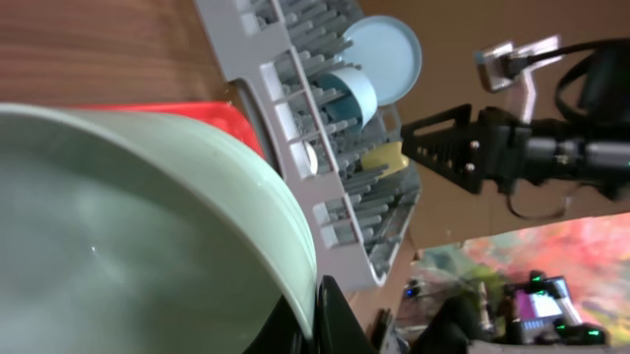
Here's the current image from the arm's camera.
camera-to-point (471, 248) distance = 193 cm
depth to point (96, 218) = 10 cm
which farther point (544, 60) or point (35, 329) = point (544, 60)
